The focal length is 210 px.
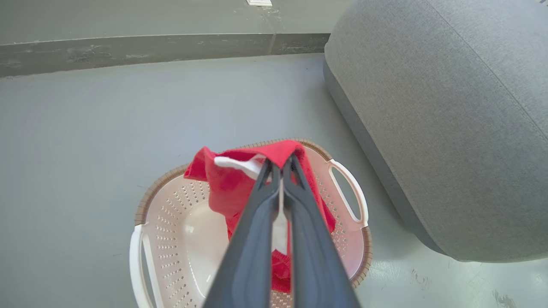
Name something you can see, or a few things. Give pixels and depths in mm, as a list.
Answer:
- raised step [128, 53]: 436 mm

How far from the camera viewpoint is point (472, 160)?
28.3 centimetres

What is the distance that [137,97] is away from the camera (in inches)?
17.09

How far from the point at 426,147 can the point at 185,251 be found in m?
0.423

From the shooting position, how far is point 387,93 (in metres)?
0.370

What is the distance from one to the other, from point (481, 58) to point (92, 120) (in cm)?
64.3

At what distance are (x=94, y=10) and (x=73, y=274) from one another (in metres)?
0.495

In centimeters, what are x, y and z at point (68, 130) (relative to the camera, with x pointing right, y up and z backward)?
(-37.6, 3.2, -37.0)

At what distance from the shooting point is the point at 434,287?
1.439ft

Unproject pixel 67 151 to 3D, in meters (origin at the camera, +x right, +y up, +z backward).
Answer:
(-0.362, -0.006, -0.356)

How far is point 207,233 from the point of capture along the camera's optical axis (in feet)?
1.184

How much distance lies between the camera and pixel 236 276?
5.4 cm

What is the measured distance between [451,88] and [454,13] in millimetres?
116

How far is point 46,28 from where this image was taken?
0.365 meters

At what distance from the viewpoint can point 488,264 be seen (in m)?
0.497

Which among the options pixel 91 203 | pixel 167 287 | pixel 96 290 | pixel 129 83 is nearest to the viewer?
pixel 167 287

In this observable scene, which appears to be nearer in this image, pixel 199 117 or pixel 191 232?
pixel 191 232

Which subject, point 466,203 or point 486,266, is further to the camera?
point 486,266
